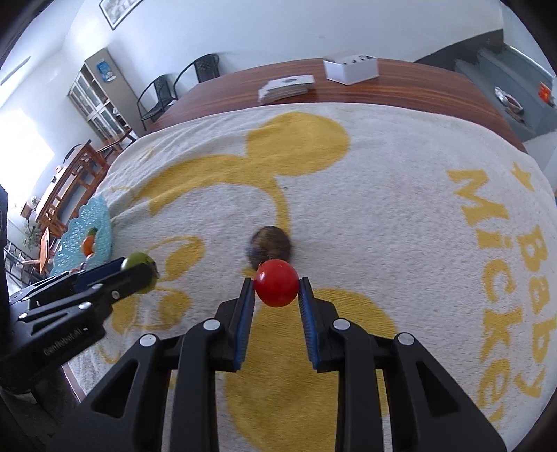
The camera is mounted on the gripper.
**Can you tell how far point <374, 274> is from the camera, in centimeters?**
15.6 cm.

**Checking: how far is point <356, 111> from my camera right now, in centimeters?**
27.5 cm.

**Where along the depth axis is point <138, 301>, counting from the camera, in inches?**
8.0 in.

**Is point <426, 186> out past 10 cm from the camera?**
Yep.

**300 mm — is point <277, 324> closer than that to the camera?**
Yep.

